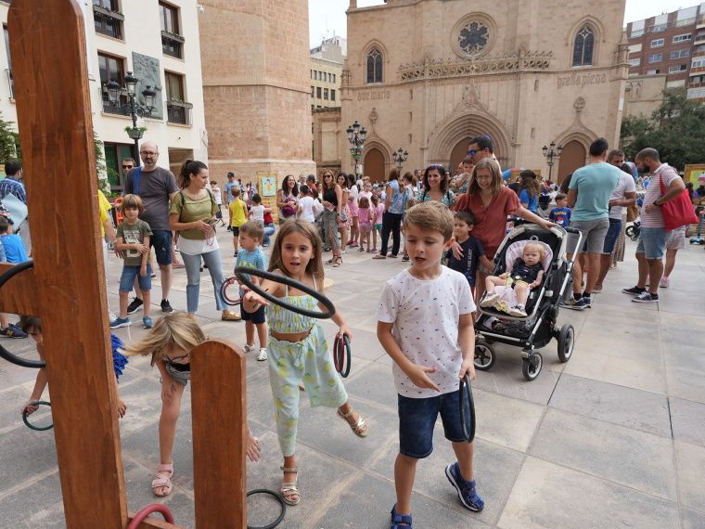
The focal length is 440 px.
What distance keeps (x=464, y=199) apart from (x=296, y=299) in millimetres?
2935

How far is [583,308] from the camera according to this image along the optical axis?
19.9 feet

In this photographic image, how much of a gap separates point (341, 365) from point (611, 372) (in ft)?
9.67

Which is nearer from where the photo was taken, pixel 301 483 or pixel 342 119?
pixel 301 483

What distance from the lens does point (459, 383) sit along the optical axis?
2.14 meters

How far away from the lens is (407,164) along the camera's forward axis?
3788cm

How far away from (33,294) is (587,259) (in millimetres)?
6766

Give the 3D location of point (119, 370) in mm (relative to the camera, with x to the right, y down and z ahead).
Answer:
(-1469, 667, 2638)

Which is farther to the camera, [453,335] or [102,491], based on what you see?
[453,335]

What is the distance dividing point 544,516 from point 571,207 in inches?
198

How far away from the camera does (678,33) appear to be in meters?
67.9

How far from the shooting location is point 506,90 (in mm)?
35277

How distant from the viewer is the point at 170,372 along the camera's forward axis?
2405 millimetres

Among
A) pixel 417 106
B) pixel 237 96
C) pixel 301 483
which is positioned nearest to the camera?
pixel 301 483

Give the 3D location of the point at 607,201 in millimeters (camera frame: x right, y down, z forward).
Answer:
(3233, -800, 6021)

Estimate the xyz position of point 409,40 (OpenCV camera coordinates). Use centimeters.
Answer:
(448, -1822, 3682)

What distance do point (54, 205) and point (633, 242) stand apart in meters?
14.7

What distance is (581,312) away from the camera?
602cm

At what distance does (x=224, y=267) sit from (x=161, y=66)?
1416 centimetres

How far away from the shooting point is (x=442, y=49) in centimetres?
3643

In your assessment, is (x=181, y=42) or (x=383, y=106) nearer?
(x=181, y=42)

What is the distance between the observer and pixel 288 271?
8.28 feet

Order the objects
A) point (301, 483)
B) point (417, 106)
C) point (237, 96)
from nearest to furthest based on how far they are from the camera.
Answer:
point (301, 483), point (237, 96), point (417, 106)
